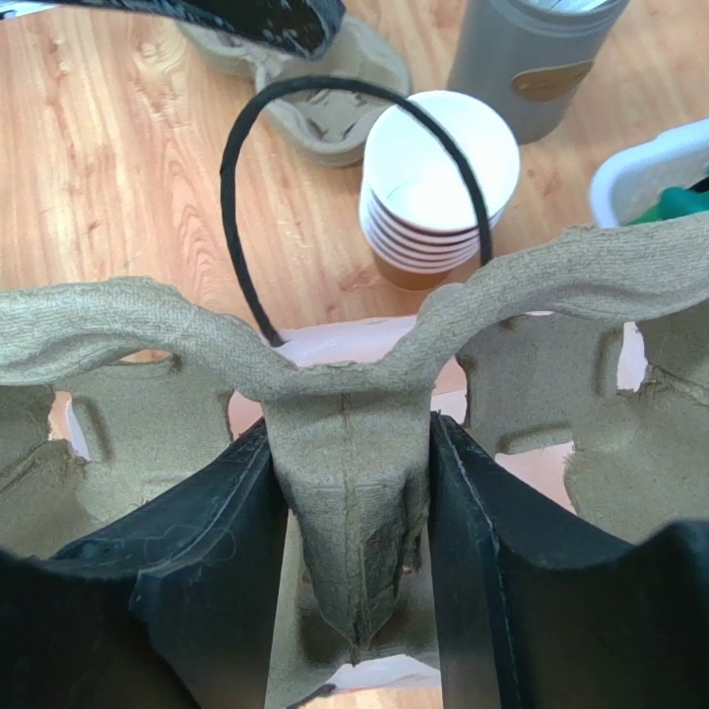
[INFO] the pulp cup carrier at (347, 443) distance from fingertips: 4.2 centimetres
